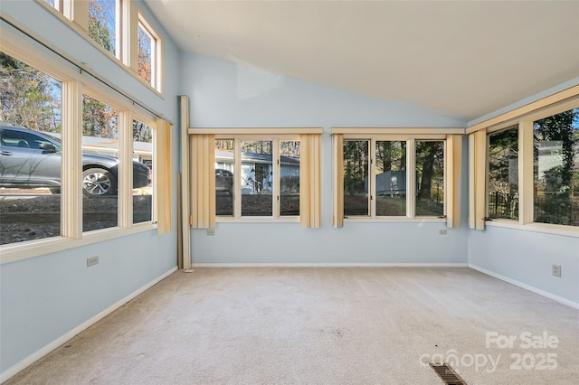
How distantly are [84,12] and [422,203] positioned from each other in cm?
493

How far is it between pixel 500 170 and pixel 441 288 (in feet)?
6.61

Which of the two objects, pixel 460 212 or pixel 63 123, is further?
pixel 460 212

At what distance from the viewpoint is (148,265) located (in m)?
3.22

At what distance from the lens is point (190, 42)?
3842 mm

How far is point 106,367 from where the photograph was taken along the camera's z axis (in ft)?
5.60

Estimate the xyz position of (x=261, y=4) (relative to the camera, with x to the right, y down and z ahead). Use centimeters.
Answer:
(-29, -198, 262)

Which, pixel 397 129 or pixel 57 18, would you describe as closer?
pixel 57 18

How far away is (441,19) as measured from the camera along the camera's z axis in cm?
226

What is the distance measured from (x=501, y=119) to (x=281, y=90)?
10.4 feet

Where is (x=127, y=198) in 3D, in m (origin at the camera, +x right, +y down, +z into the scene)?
(-1.88, 0.07, 2.88)

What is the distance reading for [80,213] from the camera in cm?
222

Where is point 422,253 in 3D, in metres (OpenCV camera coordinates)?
(2.22, 1.02, 4.15)

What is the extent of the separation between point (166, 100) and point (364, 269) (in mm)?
3992

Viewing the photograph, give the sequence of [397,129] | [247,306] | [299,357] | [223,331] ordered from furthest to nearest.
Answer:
1. [397,129]
2. [247,306]
3. [223,331]
4. [299,357]

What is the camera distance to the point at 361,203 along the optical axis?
428 centimetres

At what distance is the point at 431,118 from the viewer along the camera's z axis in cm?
412

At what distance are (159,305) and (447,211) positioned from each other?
4.40m

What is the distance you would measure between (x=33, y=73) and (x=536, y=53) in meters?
4.35

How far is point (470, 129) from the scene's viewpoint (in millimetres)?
3924

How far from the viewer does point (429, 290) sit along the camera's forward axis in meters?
3.10

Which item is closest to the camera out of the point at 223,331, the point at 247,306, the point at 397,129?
the point at 223,331

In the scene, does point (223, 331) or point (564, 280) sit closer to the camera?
point (223, 331)
